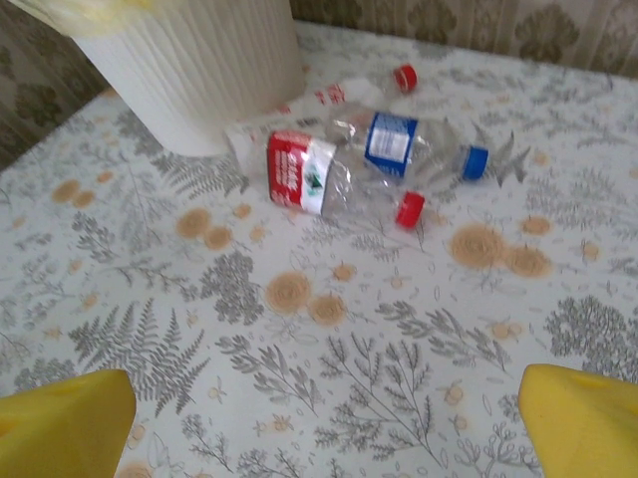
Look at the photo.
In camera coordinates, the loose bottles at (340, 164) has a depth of 0.353m.
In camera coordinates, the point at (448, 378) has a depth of 0.287m.
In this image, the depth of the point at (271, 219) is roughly 0.408m.
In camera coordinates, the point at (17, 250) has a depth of 0.463m.
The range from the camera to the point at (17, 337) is 0.391m.
